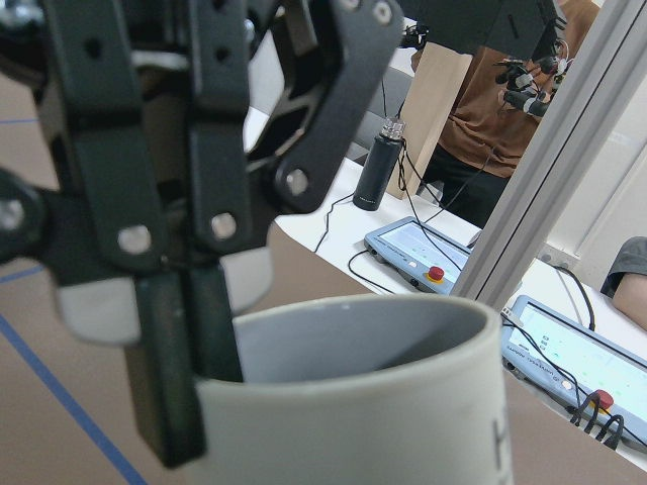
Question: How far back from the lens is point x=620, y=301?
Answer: Looking through the camera, point x=620, y=301 is about 1.090 m away.

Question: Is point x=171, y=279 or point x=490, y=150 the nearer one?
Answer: The nearer to the camera, of point x=171, y=279 and point x=490, y=150, is point x=171, y=279.

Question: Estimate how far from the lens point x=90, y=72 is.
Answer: The camera is separated from point x=90, y=72 by 0.079 m.

